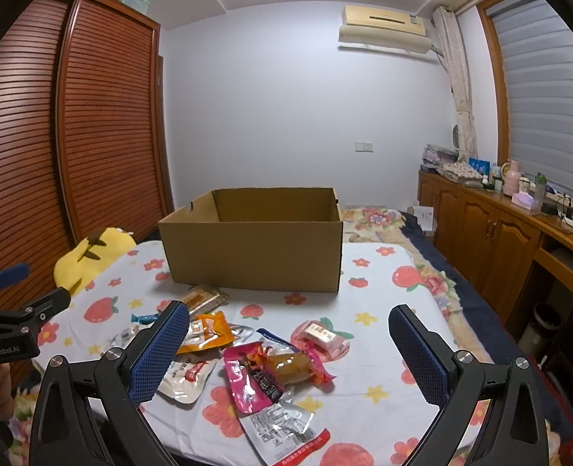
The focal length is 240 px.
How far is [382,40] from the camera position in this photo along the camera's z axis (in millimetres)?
1496

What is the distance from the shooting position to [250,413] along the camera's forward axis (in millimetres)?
180

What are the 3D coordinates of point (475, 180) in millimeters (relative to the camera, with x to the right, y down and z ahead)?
(1373, -386, 1319)

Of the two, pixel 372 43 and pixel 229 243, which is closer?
pixel 229 243

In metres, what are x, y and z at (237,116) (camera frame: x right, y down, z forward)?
(-0.458, -1.078, 2.009)

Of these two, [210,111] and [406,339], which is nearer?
[406,339]

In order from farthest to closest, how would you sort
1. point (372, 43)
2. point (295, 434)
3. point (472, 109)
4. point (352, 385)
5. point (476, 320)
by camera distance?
point (372, 43)
point (472, 109)
point (476, 320)
point (352, 385)
point (295, 434)

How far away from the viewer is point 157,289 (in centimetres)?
39.2

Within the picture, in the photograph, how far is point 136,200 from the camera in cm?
107.2

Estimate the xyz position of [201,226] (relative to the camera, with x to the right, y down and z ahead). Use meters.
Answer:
(-0.130, -0.009, 0.352)

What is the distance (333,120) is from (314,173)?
530 mm

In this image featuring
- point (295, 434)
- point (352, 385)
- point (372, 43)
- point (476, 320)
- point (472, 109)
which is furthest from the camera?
point (372, 43)

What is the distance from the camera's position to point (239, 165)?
219.5 cm

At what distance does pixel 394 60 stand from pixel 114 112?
2.281 metres

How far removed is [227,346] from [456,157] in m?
2.269

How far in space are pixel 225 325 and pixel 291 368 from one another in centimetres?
10.9

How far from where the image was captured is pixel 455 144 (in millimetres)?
1816

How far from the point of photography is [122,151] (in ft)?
3.009

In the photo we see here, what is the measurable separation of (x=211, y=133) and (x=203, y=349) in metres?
2.226

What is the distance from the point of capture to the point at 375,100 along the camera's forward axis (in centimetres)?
185.2

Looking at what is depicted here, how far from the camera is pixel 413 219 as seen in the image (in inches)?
54.22

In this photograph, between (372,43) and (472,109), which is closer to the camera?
(472,109)

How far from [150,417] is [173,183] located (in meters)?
2.491
